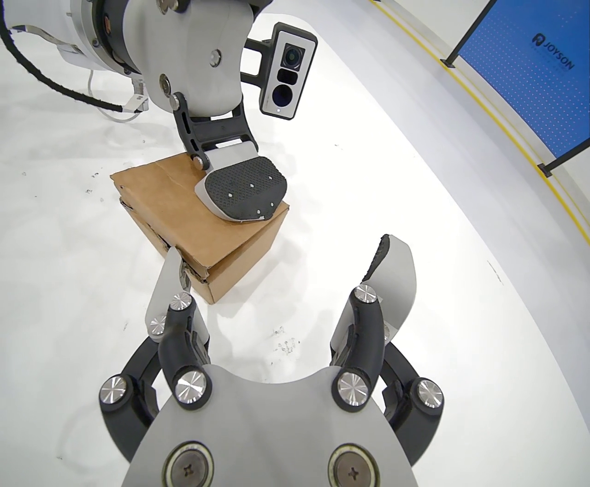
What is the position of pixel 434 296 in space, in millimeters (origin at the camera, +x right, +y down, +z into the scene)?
(180, 63, 251)

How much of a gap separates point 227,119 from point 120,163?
0.173m

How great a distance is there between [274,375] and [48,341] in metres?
0.184

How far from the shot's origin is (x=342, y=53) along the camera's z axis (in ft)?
5.687

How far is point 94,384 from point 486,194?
80.69 inches

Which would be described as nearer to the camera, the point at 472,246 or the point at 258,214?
the point at 258,214

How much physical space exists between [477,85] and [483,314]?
3.009 m

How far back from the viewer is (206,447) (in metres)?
0.052

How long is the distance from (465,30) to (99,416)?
3.437 m

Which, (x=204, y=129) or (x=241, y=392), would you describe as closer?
(x=241, y=392)

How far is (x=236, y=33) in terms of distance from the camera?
0.378 ft

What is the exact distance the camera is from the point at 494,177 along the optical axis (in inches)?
59.64

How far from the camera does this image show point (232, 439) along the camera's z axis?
53 millimetres

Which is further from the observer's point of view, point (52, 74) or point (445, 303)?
point (52, 74)

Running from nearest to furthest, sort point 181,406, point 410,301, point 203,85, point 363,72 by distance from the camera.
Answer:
point 181,406 → point 410,301 → point 203,85 → point 363,72

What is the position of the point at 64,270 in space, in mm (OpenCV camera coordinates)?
(-191, 24, 195)

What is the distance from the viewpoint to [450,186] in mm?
1369

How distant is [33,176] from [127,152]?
3.69 inches

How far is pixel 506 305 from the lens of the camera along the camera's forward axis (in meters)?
0.266

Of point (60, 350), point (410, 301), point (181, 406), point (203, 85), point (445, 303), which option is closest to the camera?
point (181, 406)

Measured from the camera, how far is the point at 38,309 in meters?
0.179

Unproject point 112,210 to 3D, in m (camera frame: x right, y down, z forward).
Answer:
(-0.169, -0.032, 0.223)

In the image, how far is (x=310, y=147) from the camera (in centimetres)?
30.6
